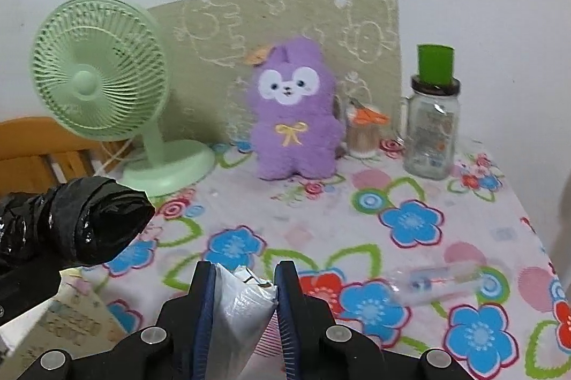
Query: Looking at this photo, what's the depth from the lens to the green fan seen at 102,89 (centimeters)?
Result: Around 38.2 centimeters.
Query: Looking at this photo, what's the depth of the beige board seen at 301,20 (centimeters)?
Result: Around 48.5 centimeters.
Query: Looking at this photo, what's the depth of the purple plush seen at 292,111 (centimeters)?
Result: Around 45.5 centimeters.
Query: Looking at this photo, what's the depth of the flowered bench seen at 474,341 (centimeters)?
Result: Around 21.6 centimeters.
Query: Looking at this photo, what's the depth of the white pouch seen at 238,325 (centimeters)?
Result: Around 10.7 centimeters.
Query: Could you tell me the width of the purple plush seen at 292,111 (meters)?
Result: Around 0.122 meters.
